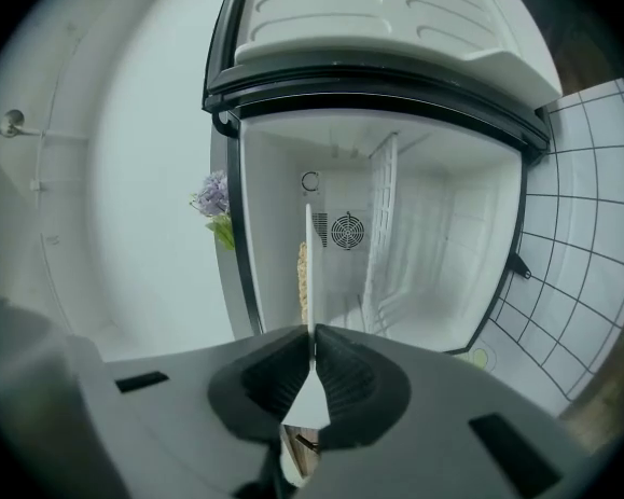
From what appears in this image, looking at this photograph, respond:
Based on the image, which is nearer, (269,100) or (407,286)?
(269,100)

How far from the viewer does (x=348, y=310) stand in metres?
0.371

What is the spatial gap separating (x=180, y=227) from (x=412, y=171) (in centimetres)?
71.8

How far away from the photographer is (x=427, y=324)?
296 millimetres

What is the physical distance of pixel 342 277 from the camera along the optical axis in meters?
0.432

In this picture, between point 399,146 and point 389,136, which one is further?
point 399,146

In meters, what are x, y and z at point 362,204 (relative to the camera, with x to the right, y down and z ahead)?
(0.118, -0.106, 0.363)

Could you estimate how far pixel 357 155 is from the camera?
294mm

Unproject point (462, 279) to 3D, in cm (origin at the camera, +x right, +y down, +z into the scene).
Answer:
(31.5, 6.4, 26.5)

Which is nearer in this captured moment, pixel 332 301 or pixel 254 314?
pixel 254 314

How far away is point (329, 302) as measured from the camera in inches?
15.82

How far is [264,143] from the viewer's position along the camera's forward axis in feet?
0.640

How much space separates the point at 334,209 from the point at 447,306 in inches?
14.03

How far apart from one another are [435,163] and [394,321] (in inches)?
13.70

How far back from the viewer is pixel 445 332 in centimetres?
26.4

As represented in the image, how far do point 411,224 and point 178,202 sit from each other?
0.716 meters

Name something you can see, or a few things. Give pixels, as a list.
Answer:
- plate (310, 258)

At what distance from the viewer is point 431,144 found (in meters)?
0.180
